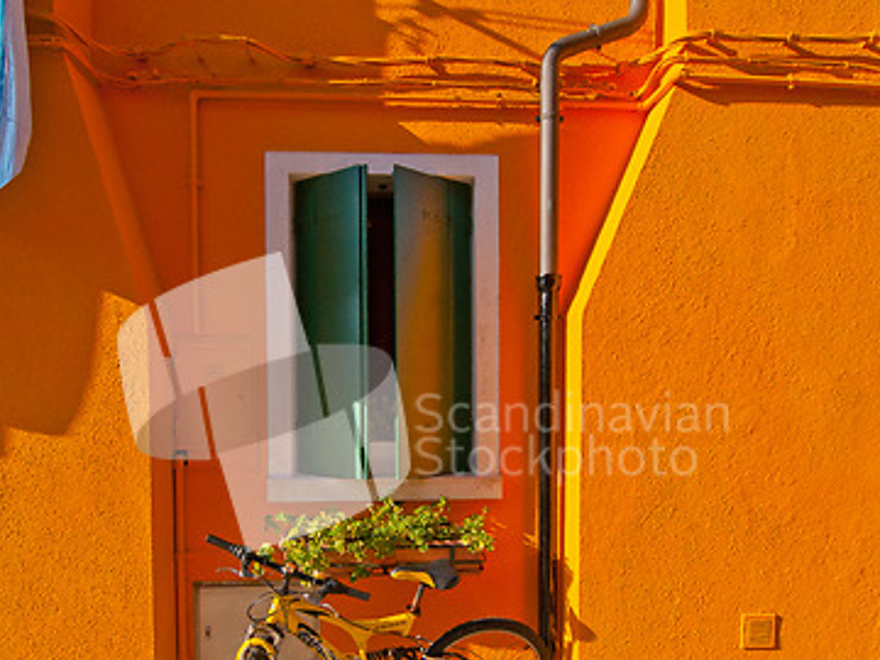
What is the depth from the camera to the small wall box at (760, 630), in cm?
349.0
